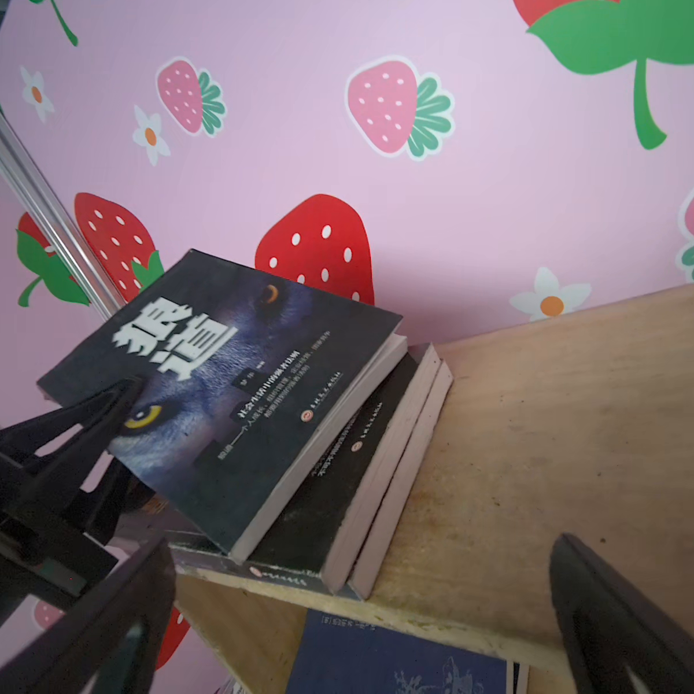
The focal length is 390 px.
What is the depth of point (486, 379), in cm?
24.6
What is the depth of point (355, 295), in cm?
43.9
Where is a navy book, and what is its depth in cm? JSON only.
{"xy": [354, 656], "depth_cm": 31.9}
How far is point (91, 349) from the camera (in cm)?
24.6
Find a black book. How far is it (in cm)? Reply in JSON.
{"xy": [262, 357], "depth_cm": 21.6}
